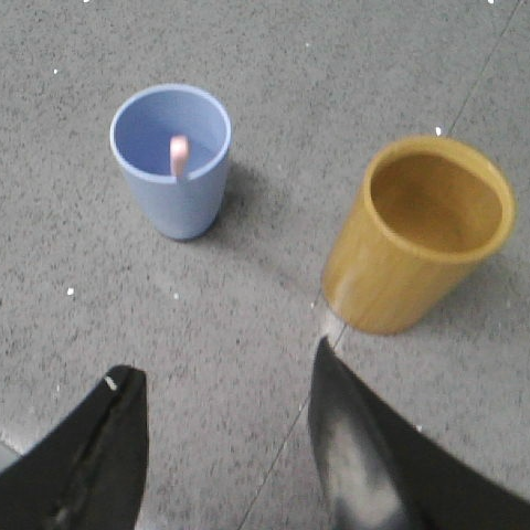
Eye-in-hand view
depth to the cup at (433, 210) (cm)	35.8
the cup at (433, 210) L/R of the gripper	right
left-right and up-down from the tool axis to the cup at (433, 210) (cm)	right by 13.8, down by 2.9
